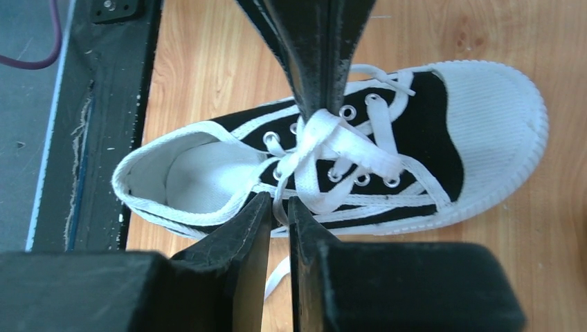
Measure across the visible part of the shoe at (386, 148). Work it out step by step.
Actual size ≈ 22.5 cm
Endpoints: (123, 159), (545, 142)
Apparent size = sqrt((545 - 123)^2 + (159 - 142)^2) = 422 px
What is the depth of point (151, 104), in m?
0.287
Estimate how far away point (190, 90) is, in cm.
27.3
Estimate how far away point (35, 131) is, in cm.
33.9
